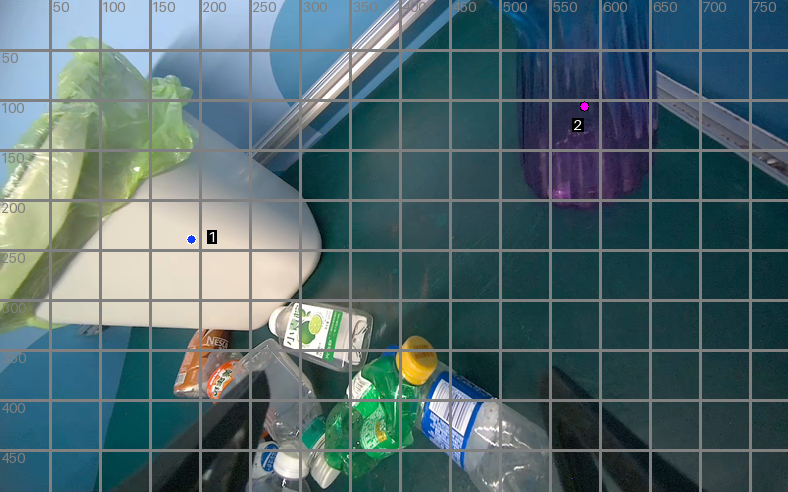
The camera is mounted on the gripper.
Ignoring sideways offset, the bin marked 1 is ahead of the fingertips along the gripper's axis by 19 centimeters.
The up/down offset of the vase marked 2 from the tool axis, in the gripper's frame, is 7 centimeters up.
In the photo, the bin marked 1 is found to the left of the gripper.
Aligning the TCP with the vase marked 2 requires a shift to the right.
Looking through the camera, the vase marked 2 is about 17 centimeters away.
